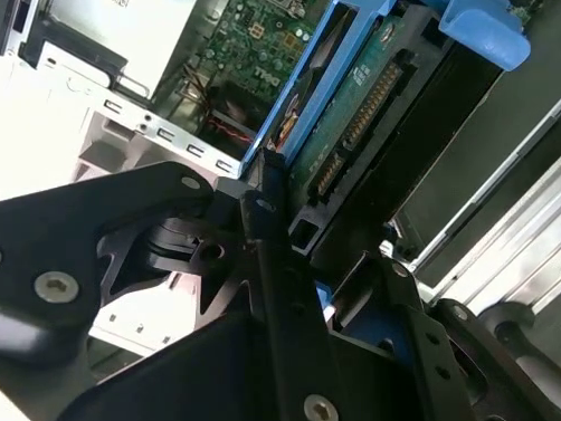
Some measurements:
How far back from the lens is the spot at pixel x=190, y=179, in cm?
11.4
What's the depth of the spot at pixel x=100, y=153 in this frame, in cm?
46.4
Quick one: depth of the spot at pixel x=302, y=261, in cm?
9.8
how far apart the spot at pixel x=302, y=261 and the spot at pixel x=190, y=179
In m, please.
0.038
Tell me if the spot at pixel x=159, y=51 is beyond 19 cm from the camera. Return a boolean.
True
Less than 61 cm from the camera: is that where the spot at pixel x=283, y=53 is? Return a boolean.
True
